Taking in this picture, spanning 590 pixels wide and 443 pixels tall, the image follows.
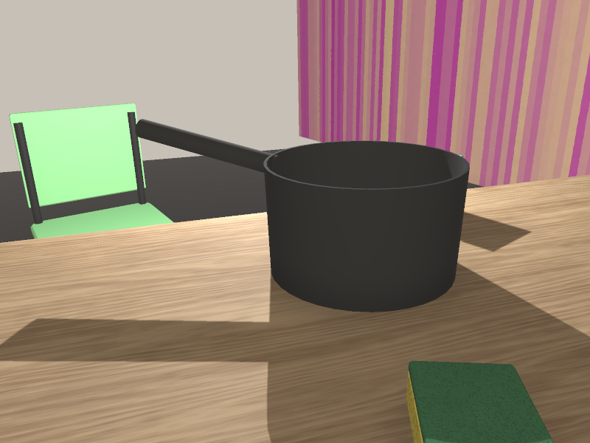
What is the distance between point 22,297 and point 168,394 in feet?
0.745

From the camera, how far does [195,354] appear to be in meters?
0.399

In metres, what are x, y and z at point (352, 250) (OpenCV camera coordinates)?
(0.049, 0.025, 0.433)

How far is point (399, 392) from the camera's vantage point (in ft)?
1.153

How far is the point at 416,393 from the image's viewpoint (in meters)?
0.304

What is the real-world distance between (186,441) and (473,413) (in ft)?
0.565

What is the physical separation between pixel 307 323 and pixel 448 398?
0.528ft

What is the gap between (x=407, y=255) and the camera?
436 millimetres

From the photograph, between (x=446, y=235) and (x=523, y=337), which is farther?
(x=446, y=235)

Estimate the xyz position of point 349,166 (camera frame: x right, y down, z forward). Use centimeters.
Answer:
(6.5, -6.6, 60.4)

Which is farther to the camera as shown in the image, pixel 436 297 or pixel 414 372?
pixel 436 297

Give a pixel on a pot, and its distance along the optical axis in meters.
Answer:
[352,226], 0.424 meters

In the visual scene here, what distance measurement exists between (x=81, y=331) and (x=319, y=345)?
204mm

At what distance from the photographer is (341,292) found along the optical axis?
0.450 m

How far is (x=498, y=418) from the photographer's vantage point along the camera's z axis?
283 mm

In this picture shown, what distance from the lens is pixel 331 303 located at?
18.04 inches

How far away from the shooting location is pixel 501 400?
0.296 meters

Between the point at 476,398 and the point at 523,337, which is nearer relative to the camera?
the point at 476,398
